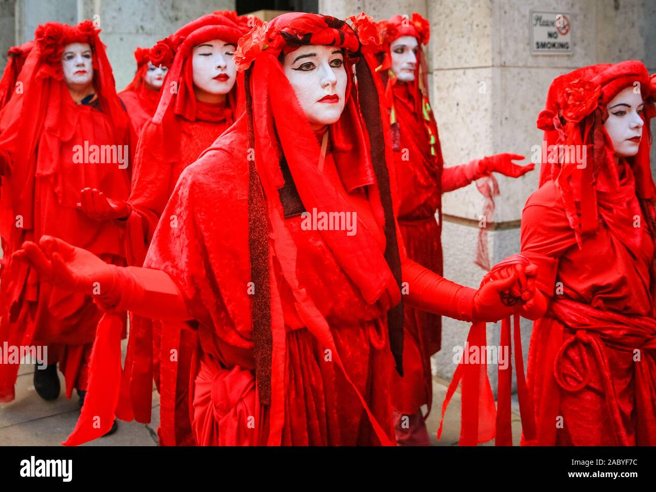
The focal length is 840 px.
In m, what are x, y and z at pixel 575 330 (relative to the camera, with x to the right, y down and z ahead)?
(0.96, 0.33, 3.25)

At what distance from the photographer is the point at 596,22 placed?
16.5ft

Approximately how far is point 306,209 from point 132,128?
9.01 ft

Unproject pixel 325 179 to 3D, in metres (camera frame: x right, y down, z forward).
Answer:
(-0.01, -0.20, 2.51)

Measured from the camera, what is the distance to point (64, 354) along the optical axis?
499cm

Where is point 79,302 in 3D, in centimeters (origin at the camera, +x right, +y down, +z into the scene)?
(-142, 32, 480)

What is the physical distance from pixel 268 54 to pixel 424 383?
7.76ft

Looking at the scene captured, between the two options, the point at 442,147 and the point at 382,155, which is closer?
the point at 382,155

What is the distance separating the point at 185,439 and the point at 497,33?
9.14 feet

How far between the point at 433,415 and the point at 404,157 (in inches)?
64.4

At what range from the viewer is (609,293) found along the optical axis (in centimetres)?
319

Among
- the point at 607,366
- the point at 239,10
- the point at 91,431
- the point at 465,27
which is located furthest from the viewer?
the point at 239,10

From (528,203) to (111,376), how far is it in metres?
1.79

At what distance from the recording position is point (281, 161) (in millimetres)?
2518

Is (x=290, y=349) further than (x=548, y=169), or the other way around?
(x=548, y=169)

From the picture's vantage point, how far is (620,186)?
3.30m

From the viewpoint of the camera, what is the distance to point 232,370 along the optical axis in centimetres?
257

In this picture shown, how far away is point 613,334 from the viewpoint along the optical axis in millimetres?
3183

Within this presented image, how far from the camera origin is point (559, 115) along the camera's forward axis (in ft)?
10.9

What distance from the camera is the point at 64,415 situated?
4958mm

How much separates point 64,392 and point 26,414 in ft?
1.38

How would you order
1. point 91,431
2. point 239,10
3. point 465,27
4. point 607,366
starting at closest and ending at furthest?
point 91,431 → point 607,366 → point 465,27 → point 239,10

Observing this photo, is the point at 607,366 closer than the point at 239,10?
Yes
